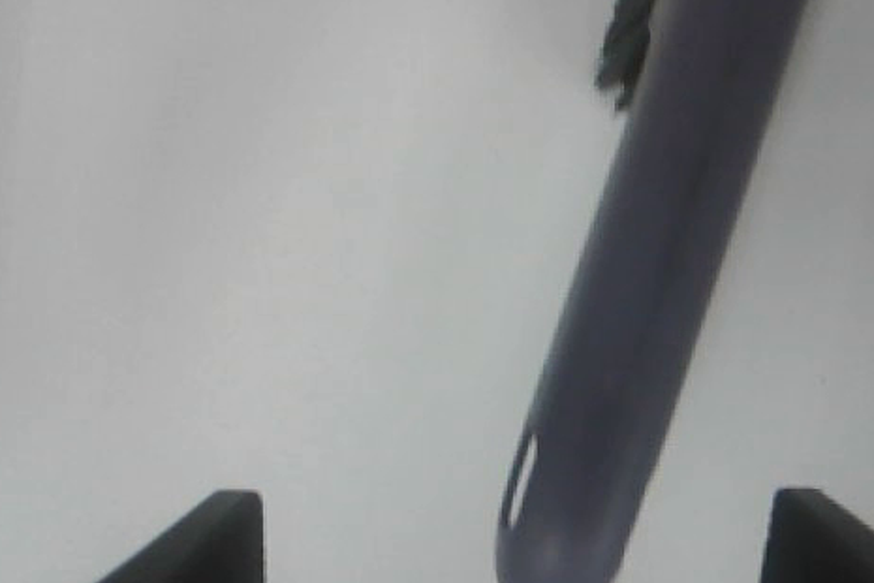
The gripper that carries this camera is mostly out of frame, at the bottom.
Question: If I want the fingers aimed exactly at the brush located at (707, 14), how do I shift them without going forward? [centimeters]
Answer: 4.9 cm to the right / 5.8 cm up

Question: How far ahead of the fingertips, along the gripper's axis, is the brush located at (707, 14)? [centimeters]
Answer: roughly 13.5 cm

